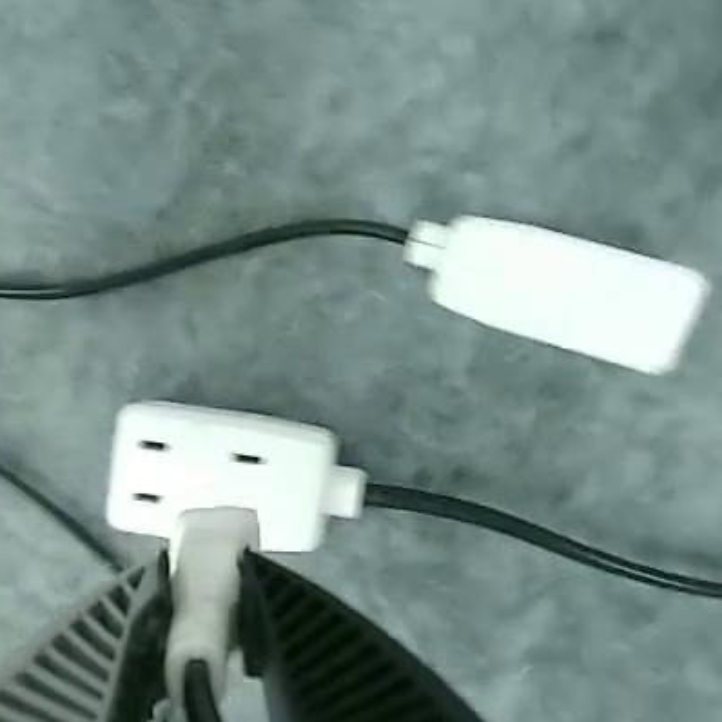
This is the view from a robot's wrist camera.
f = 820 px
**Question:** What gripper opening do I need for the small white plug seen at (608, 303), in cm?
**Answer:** 2.0 centimeters

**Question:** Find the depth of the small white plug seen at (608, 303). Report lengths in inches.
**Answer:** 6.3 inches

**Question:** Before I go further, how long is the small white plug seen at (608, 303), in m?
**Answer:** 0.059 meters

